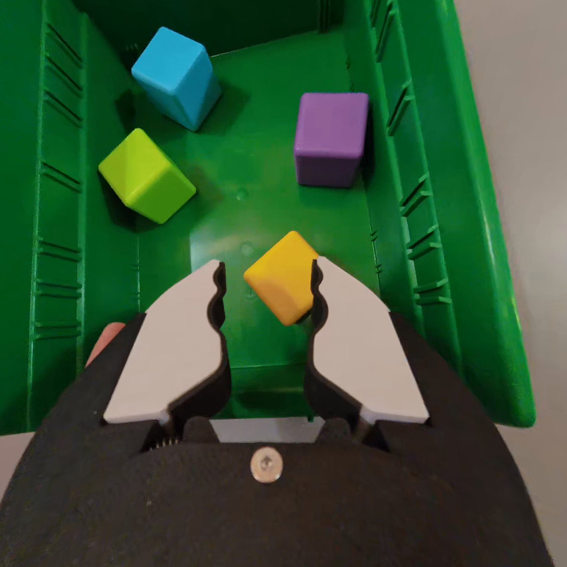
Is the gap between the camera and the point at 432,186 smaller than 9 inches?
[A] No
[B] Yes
[B] Yes
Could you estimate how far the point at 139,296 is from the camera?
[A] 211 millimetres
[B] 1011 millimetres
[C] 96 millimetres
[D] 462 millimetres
[A] 211 millimetres
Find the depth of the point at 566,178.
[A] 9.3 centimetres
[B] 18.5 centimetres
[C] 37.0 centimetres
[B] 18.5 centimetres
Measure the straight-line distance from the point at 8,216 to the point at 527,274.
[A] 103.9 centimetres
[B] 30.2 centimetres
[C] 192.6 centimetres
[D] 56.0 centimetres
[B] 30.2 centimetres
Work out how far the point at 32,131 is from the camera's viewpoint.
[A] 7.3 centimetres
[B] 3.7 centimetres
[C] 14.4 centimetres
[C] 14.4 centimetres
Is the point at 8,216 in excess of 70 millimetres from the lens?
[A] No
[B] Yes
[B] Yes
